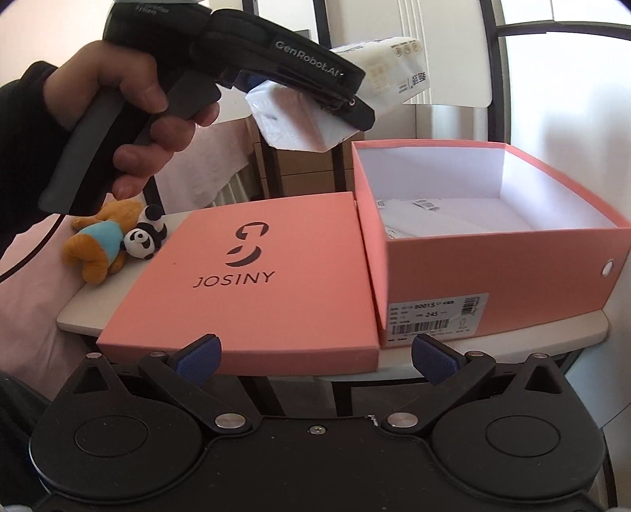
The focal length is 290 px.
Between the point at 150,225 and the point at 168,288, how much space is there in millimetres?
213

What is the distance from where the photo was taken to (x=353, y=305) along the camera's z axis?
0.271 metres

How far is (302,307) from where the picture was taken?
0.277 metres

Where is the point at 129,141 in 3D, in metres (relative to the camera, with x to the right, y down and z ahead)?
(-0.111, -0.071, 0.135)

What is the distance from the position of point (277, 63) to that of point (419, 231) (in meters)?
0.353

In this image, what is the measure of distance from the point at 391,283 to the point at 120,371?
0.184 metres

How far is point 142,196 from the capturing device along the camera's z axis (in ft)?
1.947

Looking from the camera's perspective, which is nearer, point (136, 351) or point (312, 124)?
point (312, 124)

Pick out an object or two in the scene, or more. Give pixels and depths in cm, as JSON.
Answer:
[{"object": "orange plush bear", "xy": [99, 248], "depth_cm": 37.9}, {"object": "small panda plush", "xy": [144, 240], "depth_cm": 43.6}, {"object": "open pink shoebox", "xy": [493, 252], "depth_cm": 19.6}]

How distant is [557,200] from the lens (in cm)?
31.7

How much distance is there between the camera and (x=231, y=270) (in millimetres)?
341

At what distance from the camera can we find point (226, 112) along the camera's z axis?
1.650ft

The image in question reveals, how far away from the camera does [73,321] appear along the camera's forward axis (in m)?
0.337

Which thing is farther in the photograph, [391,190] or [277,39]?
[391,190]

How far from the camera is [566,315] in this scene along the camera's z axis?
0.786 feet

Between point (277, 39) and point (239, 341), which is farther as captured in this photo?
point (239, 341)

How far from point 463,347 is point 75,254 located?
0.559m

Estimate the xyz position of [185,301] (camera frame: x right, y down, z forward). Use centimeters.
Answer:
(-14.9, 4.3, 30.1)
